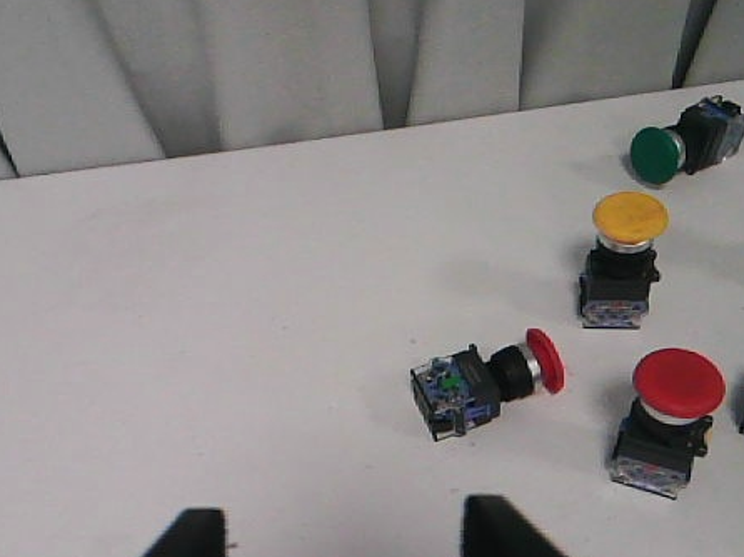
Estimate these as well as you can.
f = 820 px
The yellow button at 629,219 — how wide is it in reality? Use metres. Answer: The real width of the yellow button at 629,219 is roughly 0.037 m.
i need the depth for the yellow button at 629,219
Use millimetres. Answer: The yellow button at 629,219 is at a depth of 427 mm.
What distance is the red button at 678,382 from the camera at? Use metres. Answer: From the lens, the red button at 678,382 is about 0.361 m away.
